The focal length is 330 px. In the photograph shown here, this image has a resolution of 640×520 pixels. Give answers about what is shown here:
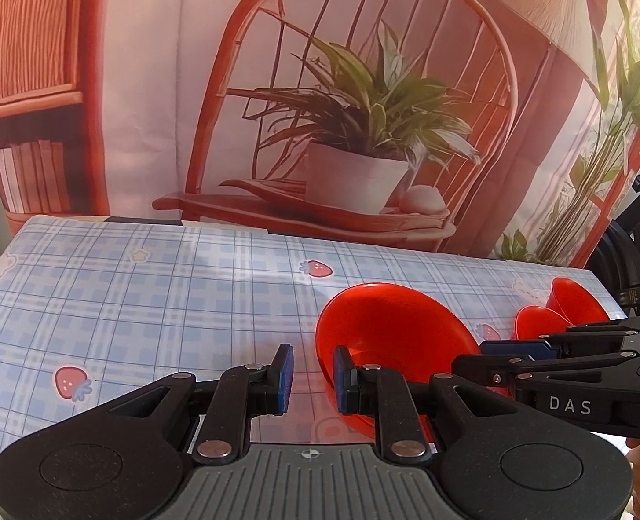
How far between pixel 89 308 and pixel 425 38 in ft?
1.436

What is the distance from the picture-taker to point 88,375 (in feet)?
0.552

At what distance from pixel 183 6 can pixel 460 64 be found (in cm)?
33.0

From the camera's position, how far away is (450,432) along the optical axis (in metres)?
0.068

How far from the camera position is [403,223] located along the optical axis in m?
0.499

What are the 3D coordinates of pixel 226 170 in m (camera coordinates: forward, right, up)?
(0.392, -0.117, 0.113)

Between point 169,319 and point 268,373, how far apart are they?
15.1 cm

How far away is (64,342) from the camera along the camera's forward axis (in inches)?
7.03

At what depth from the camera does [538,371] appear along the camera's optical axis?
12.5cm

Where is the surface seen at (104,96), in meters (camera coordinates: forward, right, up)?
(0.281, -0.243, 0.191)

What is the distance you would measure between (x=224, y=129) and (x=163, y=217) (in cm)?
15.0

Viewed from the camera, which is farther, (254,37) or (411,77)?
(411,77)

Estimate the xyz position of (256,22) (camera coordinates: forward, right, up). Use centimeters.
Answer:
(27.5, -6.4, 25.1)

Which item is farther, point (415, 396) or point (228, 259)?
point (228, 259)

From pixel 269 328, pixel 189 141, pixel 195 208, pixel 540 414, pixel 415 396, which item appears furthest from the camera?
pixel 195 208

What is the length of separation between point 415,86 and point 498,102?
140mm

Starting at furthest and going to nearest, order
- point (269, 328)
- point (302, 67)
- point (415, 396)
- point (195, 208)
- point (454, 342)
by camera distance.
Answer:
point (195, 208)
point (302, 67)
point (269, 328)
point (454, 342)
point (415, 396)

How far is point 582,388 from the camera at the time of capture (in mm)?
89

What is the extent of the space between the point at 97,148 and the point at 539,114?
2.063 ft

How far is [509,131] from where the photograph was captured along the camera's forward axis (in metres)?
0.414

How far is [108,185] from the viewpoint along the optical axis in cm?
35.2

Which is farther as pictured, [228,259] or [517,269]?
[517,269]

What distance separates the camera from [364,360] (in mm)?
219
